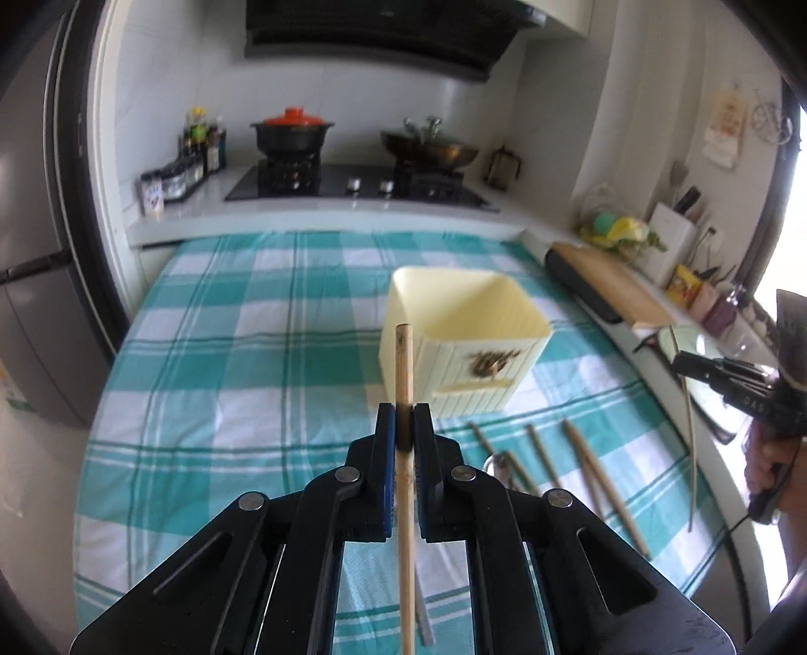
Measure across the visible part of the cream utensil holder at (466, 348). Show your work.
Physical size ≈ 18.2 cm
Edge pixels: (456, 417), (474, 269)
Apparent size = √((474 − 456)² + (417 − 269)²) = 149 px
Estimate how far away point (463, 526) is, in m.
0.066
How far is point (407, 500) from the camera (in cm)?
11.0
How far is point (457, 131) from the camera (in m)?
1.064
